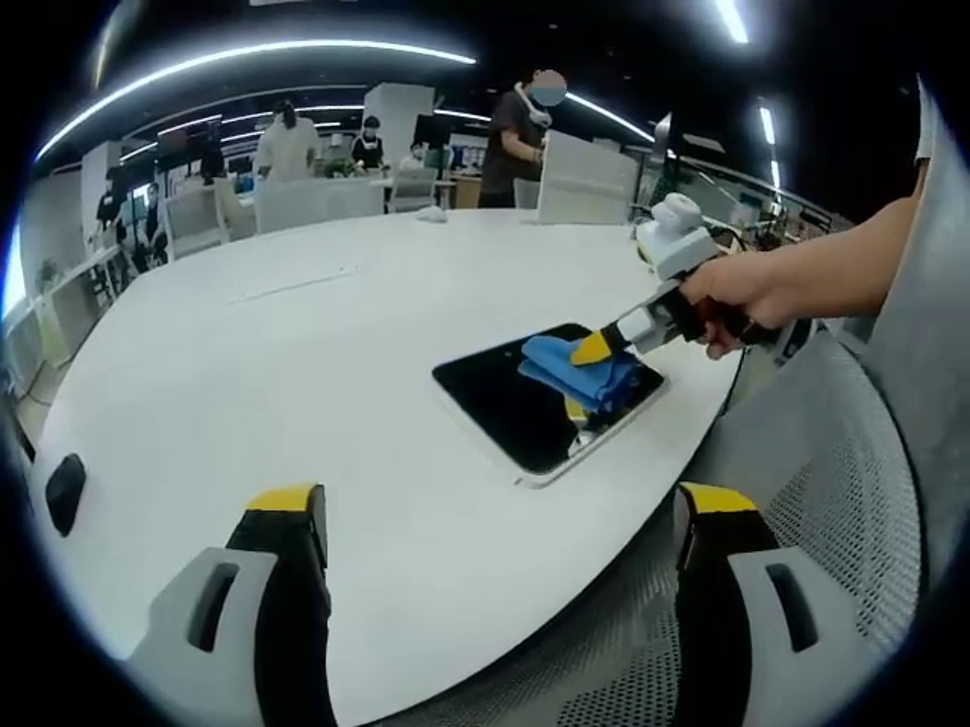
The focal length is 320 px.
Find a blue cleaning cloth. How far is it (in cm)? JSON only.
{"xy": [600, 385], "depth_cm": 30.7}
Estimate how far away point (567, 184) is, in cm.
125.4
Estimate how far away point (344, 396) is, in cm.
30.7
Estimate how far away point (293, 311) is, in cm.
46.1
